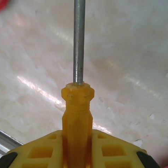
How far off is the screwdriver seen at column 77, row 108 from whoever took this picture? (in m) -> 0.072
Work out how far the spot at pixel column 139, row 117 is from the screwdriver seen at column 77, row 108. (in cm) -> 13.7
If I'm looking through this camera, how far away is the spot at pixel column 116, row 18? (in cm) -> 16.0
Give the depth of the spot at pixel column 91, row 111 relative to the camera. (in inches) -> 7.3
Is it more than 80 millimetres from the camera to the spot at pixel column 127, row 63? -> Yes
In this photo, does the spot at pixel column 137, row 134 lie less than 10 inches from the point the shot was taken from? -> Yes
